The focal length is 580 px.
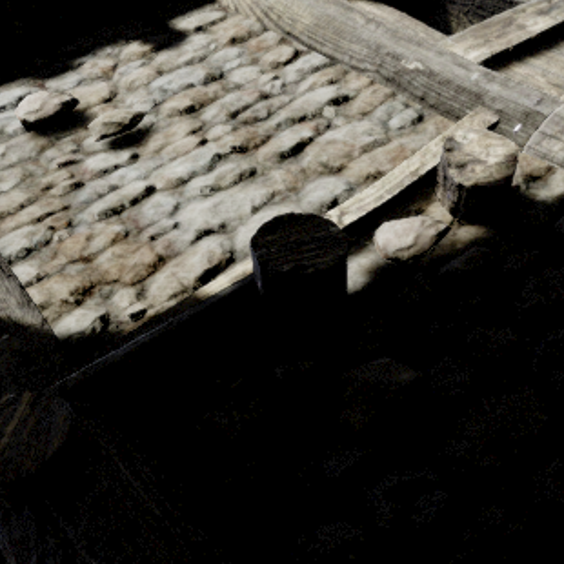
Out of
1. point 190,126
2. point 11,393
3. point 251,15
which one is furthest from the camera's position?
point 251,15

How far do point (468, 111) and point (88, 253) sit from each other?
6.31 ft

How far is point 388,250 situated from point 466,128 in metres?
0.89

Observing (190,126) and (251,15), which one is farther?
(251,15)

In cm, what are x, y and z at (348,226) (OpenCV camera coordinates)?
(27, -21, 240)

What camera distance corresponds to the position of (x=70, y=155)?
3.18 metres

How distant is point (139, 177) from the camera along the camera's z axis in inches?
117

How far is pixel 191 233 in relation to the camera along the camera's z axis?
2591 millimetres

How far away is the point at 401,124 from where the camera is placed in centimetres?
311

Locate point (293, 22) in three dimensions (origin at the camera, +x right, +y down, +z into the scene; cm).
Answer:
(9, -152, 390)

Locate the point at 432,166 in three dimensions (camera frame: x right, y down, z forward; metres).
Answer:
(0.66, -0.49, 2.65)

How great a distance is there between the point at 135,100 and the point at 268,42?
928 millimetres

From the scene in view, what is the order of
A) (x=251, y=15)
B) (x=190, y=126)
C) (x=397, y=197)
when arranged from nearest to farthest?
1. (x=397, y=197)
2. (x=190, y=126)
3. (x=251, y=15)

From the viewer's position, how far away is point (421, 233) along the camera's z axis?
7.74 feet

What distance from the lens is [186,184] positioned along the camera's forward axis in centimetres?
289

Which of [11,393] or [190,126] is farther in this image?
[190,126]

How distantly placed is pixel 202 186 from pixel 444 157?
1.10 m

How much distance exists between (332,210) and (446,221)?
1.59 feet

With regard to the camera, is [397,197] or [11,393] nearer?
[11,393]

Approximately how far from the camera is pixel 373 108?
3.25 m

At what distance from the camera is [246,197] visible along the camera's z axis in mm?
2762

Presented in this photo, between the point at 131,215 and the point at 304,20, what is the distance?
186 cm

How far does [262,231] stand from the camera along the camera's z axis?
2.01 m
